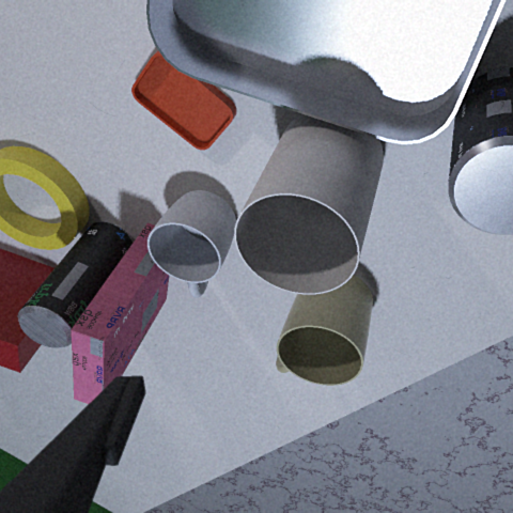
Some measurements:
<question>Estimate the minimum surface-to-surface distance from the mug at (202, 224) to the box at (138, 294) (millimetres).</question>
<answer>10 mm</answer>
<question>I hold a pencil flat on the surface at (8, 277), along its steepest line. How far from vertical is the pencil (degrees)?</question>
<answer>0 deg</answer>
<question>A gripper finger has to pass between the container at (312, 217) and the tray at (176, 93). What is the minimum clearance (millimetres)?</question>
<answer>43 mm</answer>
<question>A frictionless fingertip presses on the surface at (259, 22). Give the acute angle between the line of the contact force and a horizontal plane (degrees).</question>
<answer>90 deg</answer>
